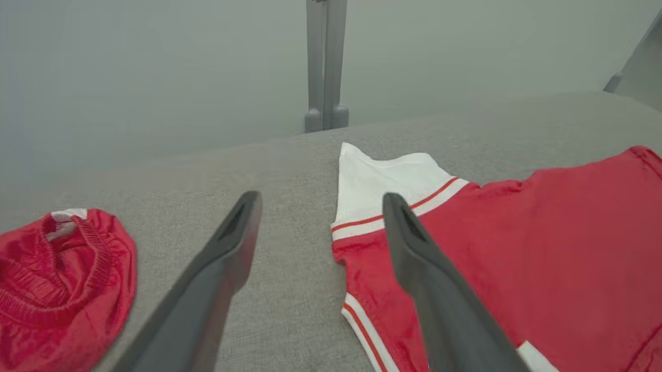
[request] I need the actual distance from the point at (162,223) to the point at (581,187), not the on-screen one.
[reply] 0.456 m
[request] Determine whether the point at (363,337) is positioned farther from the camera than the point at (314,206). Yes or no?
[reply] no
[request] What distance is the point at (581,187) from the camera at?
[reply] 0.349 m
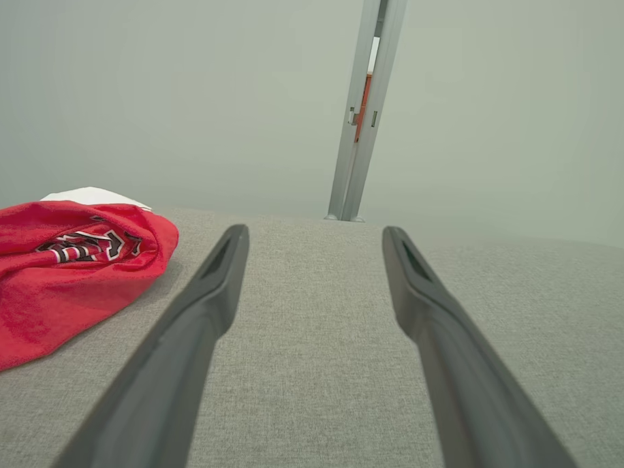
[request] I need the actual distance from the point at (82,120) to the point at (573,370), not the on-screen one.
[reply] 0.892 m
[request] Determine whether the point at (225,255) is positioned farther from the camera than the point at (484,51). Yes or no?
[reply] no
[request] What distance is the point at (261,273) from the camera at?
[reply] 0.359 m
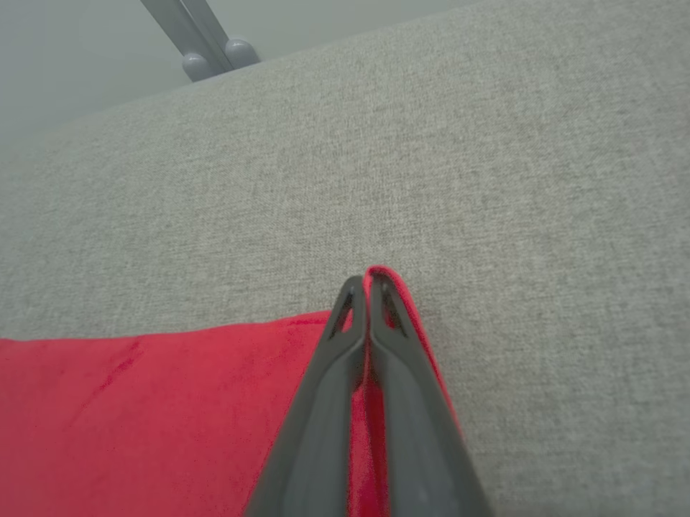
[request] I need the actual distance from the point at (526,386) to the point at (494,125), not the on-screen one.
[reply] 0.102 m
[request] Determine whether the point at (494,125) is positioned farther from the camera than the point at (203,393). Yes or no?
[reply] yes
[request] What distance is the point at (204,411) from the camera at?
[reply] 0.117 m
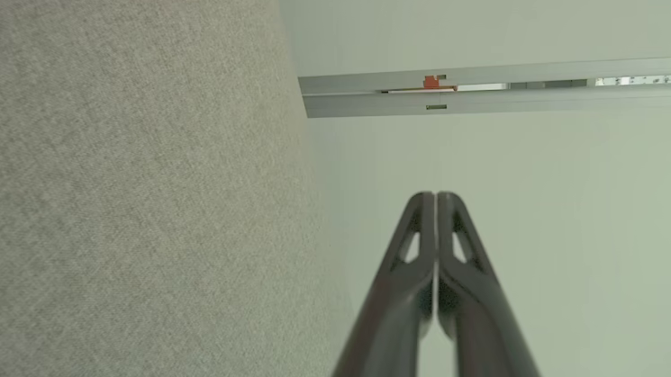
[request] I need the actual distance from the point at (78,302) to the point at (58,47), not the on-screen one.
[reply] 0.100 m
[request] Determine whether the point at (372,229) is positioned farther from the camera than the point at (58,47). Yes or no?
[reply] yes
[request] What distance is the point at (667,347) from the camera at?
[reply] 0.918 m
